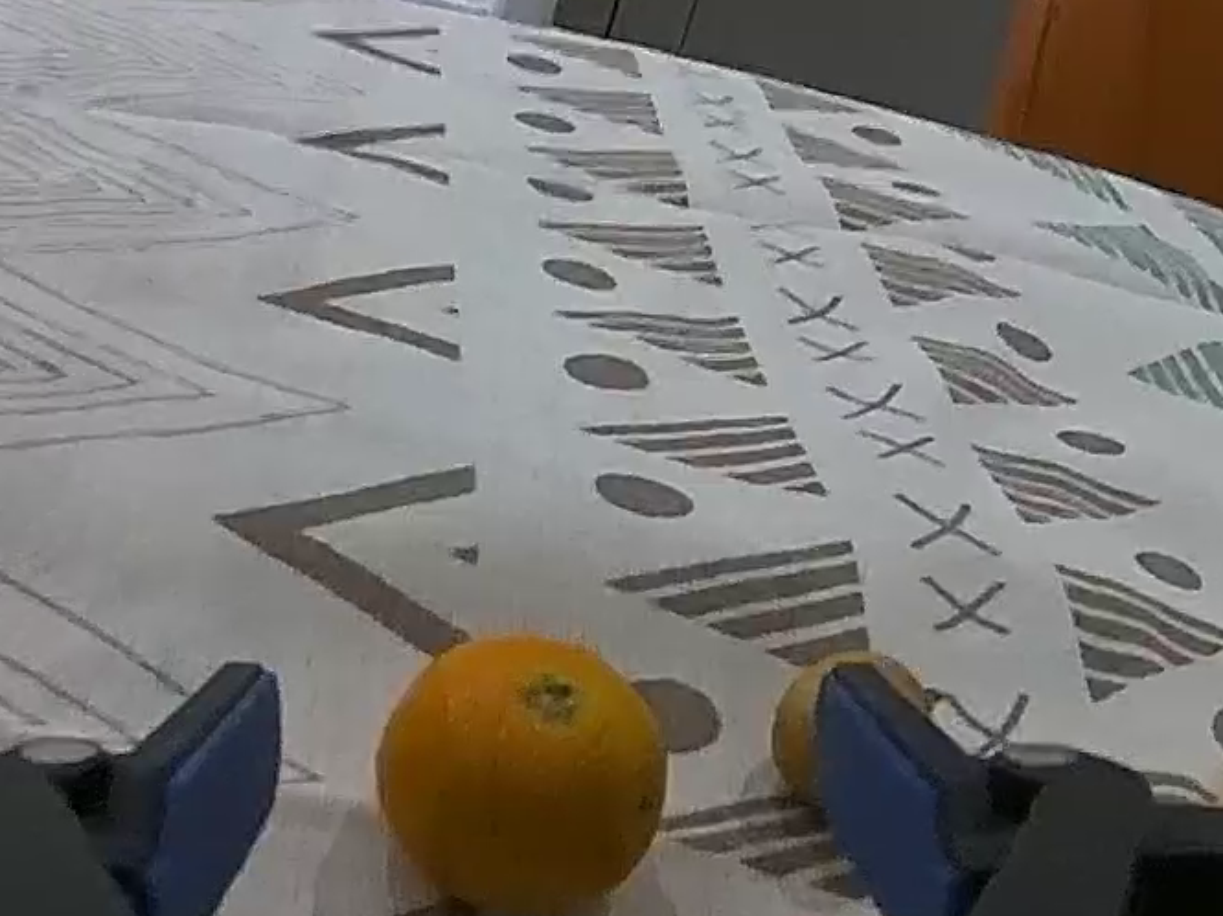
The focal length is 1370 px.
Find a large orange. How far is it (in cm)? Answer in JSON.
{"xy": [523, 767], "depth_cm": 16.6}
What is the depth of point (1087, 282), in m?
0.411
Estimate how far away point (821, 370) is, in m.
0.320
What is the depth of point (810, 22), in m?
1.706
